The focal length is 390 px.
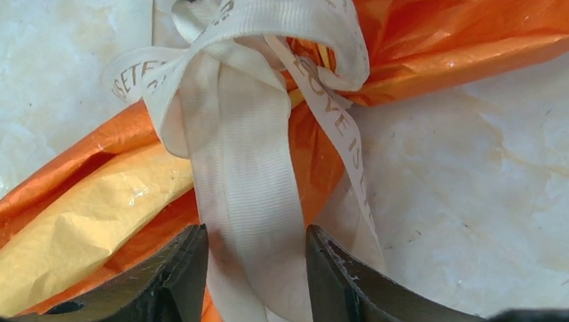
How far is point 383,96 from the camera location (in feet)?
0.519

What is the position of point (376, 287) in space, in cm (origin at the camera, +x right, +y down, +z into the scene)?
(2.1, 2.9, 8.6)

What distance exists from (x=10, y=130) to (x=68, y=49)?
68mm

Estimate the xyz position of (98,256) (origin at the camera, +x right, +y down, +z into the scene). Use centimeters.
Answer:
(-7.0, 3.6, 13.9)

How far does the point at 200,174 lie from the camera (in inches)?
5.33

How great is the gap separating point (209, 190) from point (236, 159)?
16 millimetres

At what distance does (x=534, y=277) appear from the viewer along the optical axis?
0.173m

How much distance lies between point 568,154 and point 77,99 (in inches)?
10.55

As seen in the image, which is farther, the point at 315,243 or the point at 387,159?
the point at 387,159

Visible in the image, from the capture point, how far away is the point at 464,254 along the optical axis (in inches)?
7.09

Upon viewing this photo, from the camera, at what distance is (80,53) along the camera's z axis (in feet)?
0.795

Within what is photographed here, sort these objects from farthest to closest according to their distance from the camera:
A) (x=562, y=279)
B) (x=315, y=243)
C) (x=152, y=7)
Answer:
(x=152, y=7)
(x=562, y=279)
(x=315, y=243)

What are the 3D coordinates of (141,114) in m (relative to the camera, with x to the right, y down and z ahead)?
(-0.058, -0.018, 0.152)

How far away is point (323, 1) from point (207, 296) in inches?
4.66

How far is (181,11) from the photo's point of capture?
0.138 metres

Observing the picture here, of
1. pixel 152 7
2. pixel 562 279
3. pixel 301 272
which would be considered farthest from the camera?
pixel 152 7

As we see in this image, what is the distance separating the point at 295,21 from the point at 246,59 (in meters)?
0.028

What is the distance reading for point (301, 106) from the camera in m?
0.149

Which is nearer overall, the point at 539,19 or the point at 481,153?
the point at 539,19

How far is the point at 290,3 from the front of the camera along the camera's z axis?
0.334 ft

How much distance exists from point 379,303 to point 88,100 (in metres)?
0.225

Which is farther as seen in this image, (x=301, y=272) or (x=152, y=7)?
(x=152, y=7)

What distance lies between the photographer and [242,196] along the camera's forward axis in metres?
0.132
